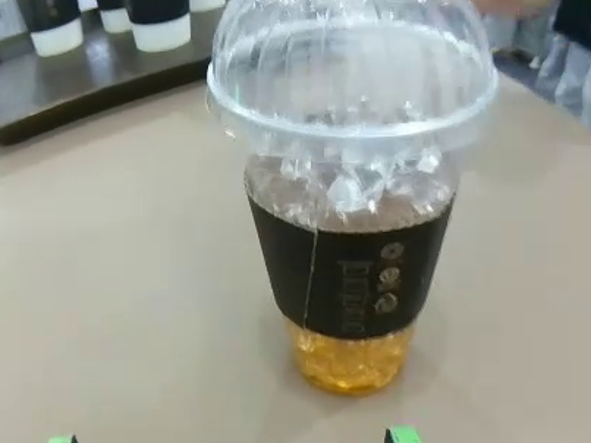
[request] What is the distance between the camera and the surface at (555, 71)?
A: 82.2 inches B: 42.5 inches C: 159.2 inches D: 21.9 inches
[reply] A: 82.2 inches
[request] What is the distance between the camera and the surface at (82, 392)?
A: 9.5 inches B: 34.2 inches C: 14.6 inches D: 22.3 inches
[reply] A: 9.5 inches
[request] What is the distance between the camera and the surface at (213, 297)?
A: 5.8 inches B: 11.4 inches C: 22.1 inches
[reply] B: 11.4 inches
